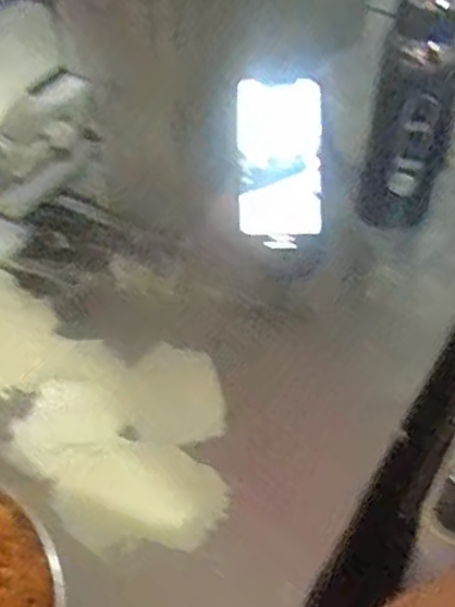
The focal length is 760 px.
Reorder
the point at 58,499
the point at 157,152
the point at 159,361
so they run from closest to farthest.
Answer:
1. the point at 58,499
2. the point at 159,361
3. the point at 157,152

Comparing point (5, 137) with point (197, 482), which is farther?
point (5, 137)

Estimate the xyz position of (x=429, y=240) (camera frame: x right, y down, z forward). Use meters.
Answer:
(0.192, -0.059, 0.735)

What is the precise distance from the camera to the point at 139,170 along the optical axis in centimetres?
71.3

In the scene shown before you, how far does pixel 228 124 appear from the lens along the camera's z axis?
673 millimetres

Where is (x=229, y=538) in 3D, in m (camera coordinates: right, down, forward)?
(0.001, 0.161, 0.512)

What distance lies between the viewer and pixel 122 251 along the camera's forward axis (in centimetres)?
75.0

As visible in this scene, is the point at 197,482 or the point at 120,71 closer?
the point at 197,482

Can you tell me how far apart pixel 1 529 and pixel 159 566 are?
0.123 m

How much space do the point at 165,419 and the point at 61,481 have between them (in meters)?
0.093

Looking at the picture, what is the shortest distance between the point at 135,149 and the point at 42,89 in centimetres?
9.6

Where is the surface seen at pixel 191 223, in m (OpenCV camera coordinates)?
(-0.034, -0.074, 0.721)

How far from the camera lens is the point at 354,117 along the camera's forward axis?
74.3 cm

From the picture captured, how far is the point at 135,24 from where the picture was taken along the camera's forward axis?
636 millimetres

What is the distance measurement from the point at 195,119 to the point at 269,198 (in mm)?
93

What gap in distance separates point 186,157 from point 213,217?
58 mm

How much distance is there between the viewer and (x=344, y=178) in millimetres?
792

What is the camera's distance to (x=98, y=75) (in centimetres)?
67.5

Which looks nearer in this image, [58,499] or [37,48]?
[58,499]

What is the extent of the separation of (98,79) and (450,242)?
1.154 feet

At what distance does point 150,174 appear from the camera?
71.2 centimetres

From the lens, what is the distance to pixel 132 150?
70.5 centimetres

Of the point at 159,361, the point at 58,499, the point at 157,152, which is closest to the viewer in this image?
the point at 58,499
